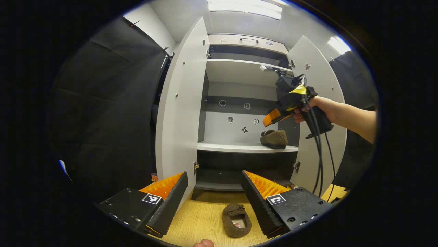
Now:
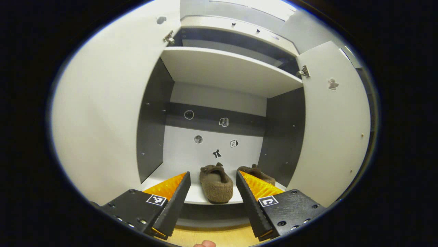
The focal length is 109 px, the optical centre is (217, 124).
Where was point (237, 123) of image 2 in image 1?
[256, 107]
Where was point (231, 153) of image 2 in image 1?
[254, 128]
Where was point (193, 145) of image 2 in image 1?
[227, 124]
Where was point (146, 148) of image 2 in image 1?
[200, 119]
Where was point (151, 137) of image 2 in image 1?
[201, 114]
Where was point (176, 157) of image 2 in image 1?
[215, 134]
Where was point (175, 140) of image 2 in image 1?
[214, 121]
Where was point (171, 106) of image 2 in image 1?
[210, 98]
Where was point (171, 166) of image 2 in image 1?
[211, 140]
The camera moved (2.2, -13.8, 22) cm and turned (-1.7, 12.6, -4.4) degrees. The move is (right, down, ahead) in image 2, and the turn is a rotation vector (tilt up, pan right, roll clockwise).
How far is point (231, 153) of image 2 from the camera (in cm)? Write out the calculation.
Match in image 1: (254, 128)
Lens distortion: too large to triangulate
Estimated depth ≈ 53.4 cm
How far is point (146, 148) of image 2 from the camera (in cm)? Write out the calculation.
Match in image 1: (200, 119)
Lens distortion: too large to triangulate
Estimated depth ≈ 28.3 cm
